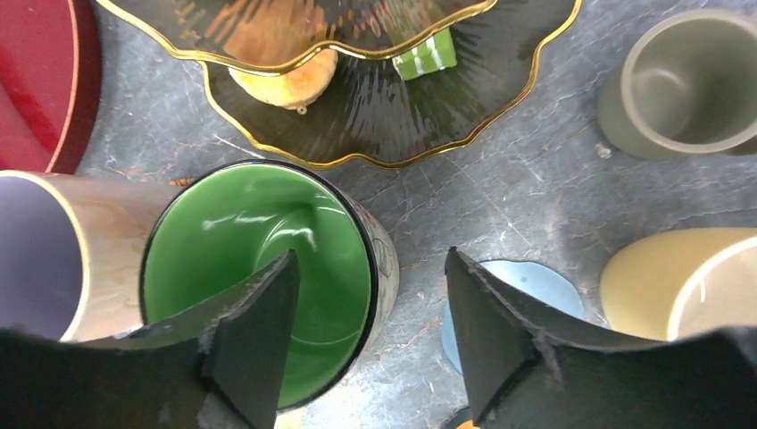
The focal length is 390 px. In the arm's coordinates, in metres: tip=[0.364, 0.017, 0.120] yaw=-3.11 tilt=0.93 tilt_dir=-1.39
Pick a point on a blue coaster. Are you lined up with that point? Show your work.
Blue coaster: pixel (536, 286)
Spot straight below the gripper: (374, 258)
Offset right in the picture ≈ 0.082 m
Offset up in the picture ≈ -0.025 m
Picture right, in the arm's axes = (cos(yaw), sin(yaw)) = (cos(-3.11), sin(-3.11)) = (-1.000, -0.032)
Picture up, in the arm's axes = (-sin(yaw), cos(yaw)) = (0.032, -1.000)
Move = offset right * picture right + offset up * picture up = 0.082 * (-1.000, -0.032) + (-0.025) * (0.032, -1.000) = (-0.083, 0.022) m
Goal = tip + move = (0.364, 0.017) + (-0.083, 0.022) = (0.281, 0.039) m
Length of the move = sqrt((-0.083)^2 + 0.022^2) = 0.086 m
Lined up (within 0.02 m)? 0.086 >= 0.02, so no
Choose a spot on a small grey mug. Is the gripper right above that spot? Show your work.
Small grey mug: pixel (688, 86)
Spot straight below the gripper: (374, 258)
Offset right in the picture ≈ 0.162 m
Offset up in the picture ≈ 0.092 m
Picture right, in the arm's axes = (cos(yaw), sin(yaw)) = (cos(-3.11), sin(-3.11)) = (-1.000, -0.032)
Picture up, in the arm's axes = (-sin(yaw), cos(yaw)) = (0.032, -1.000)
Move = offset right * picture right + offset up * picture up = 0.162 * (-1.000, -0.032) + 0.092 * (0.032, -1.000) = (-0.159, -0.097) m
Goal = tip + move = (0.364, 0.017) + (-0.159, -0.097) = (0.205, -0.080) m
Length of the move = sqrt((-0.159)^2 + (-0.097)^2) = 0.186 m
Lined up (within 0.02 m)? 0.186 >= 0.02, so no
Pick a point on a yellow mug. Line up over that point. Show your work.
Yellow mug: pixel (677, 281)
Spot straight below the gripper: (374, 258)
Offset right in the picture ≈ 0.113 m
Offset up in the picture ≈ -0.008 m
Picture right, in the arm's axes = (cos(yaw), sin(yaw)) = (cos(-3.11), sin(-3.11)) = (-1.000, -0.032)
Picture up, in the arm's axes = (-sin(yaw), cos(yaw)) = (0.032, -1.000)
Move = offset right * picture right + offset up * picture up = 0.113 * (-1.000, -0.032) + (-0.008) * (0.032, -1.000) = (-0.113, 0.004) m
Goal = tip + move = (0.364, 0.017) + (-0.113, 0.004) = (0.251, 0.021) m
Length of the move = sqrt((-0.113)^2 + 0.004^2) = 0.113 m
Lined up to begin with (within 0.02 m)? 0.113 >= 0.02, so no
